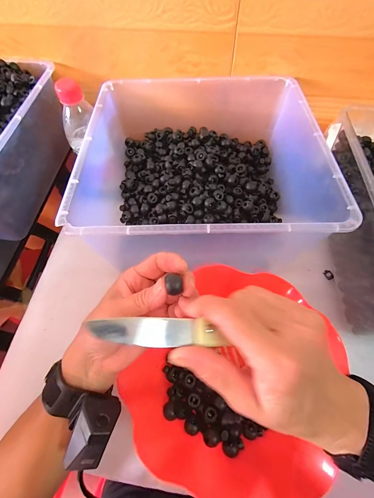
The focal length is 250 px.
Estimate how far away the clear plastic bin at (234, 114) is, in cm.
36.2
